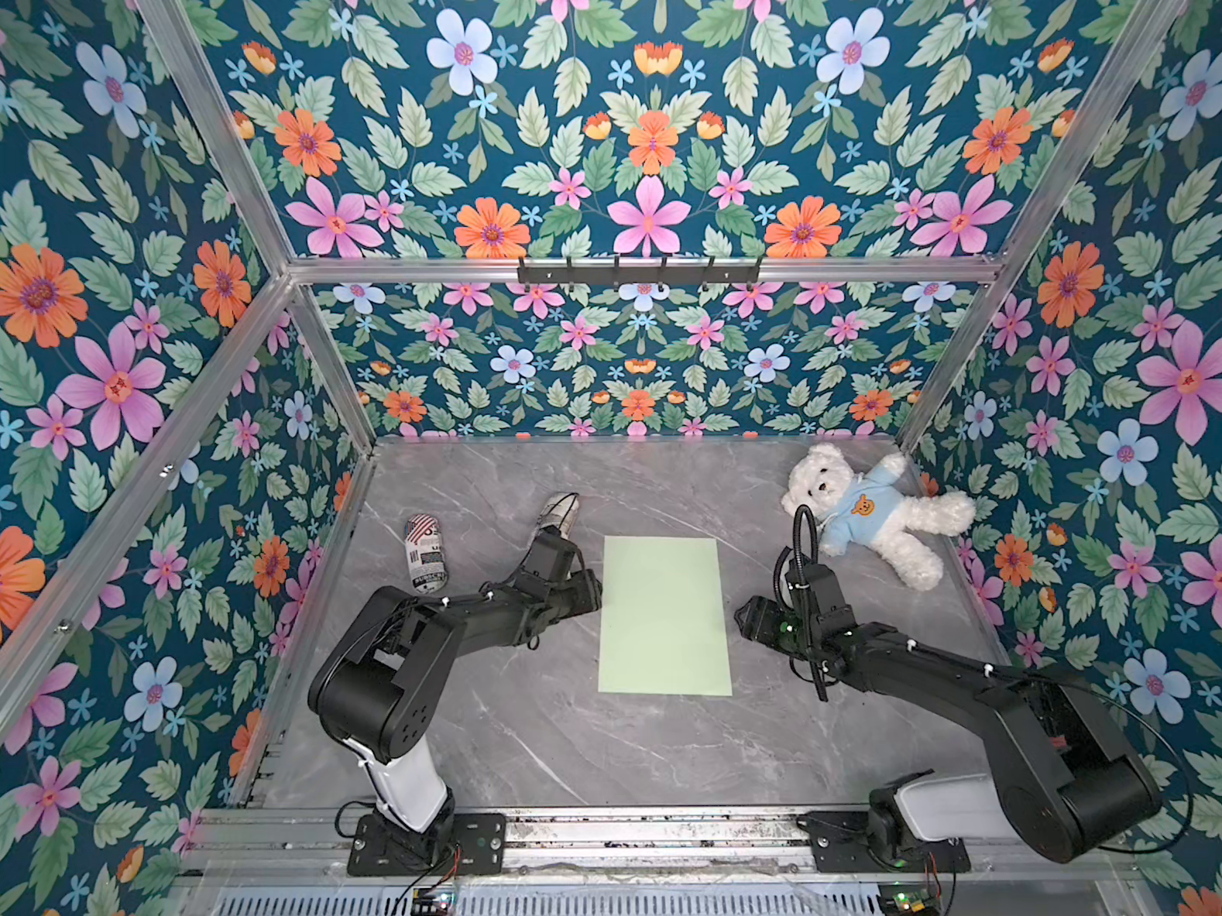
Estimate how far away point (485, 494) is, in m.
1.145
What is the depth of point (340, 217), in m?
0.894
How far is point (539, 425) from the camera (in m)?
1.241
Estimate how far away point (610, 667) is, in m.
0.914
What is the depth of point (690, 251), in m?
0.950
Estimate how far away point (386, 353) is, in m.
1.094
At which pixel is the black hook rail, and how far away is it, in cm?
(712, 275), 93.1 cm
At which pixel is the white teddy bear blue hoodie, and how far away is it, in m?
(848, 505), 1.029 m
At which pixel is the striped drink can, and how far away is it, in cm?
(428, 567), 99.0 cm
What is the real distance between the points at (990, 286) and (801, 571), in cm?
62.4
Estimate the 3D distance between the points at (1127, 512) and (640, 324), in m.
0.774
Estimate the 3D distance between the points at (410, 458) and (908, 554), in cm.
98.7
